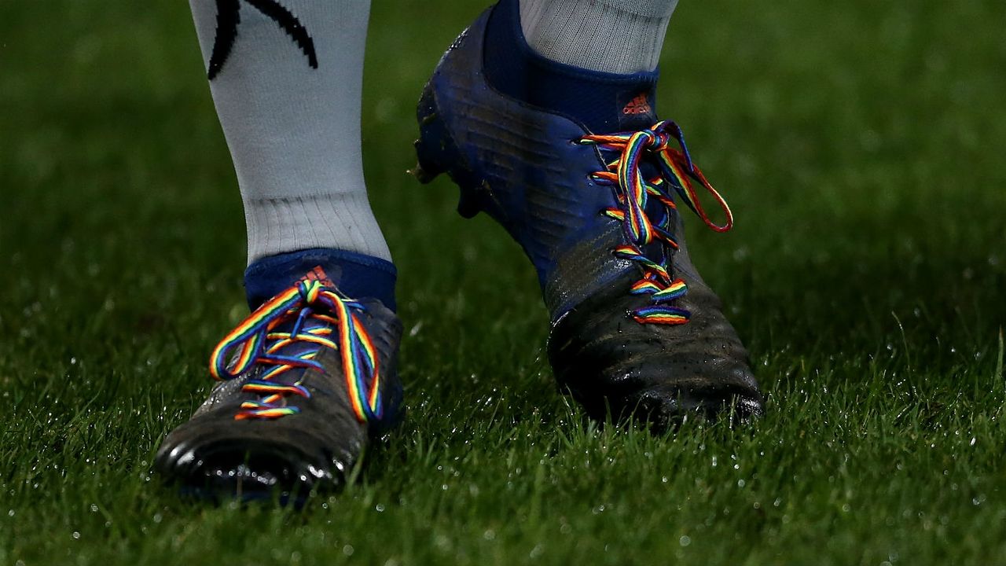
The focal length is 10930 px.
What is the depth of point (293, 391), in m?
5.458
